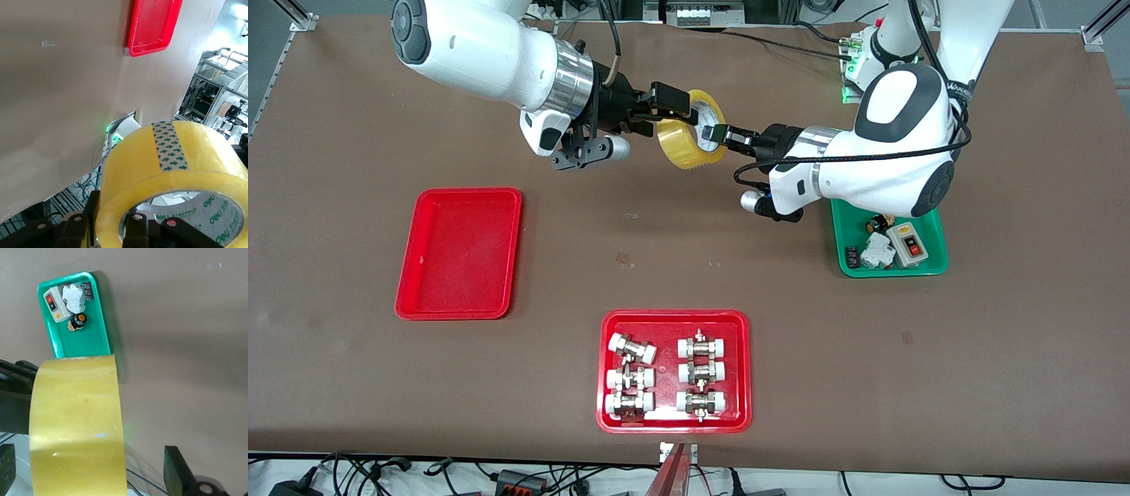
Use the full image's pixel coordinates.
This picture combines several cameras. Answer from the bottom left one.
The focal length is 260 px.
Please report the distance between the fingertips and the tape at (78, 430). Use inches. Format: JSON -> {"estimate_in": 1.0}
